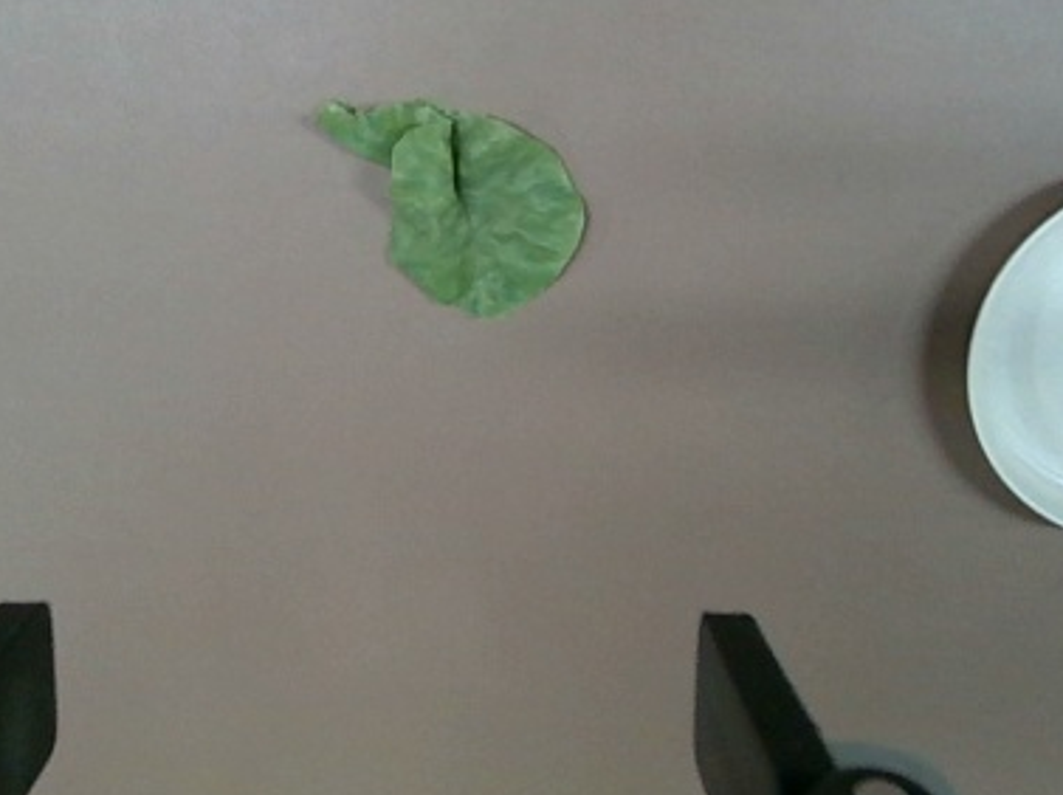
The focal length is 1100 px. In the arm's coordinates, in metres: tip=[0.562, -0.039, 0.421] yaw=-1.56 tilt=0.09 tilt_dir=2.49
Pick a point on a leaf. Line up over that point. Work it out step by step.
Leaf: at (489, 212)
Where the gripper would land: (470, 247)
Gap right in the picture ≈ 0.010 m
Gap up in the picture ≈ 0.018 m
Picture right, in the arm's axes = (cos(yaw), sin(yaw)) = (cos(-1.56), sin(-1.56)) = (0.011, -1.000)
Picture up, in the arm's axes = (-sin(yaw), cos(yaw)) = (1.000, 0.011)
Move = gap right × picture right + gap up × picture up = 0.010 × (0.011, -1.000) + 0.018 × (1.000, 0.011) = (0.018, -0.010) m
Target = tip + move = (0.562, -0.039) + (0.018, -0.010) = (0.580, -0.049) m
Distance to move = √(0.018² + (-0.010)²) = 0.021 m
Lined up to begin with (within 0.02 m)? 0.021 ≥ 0.02, so no
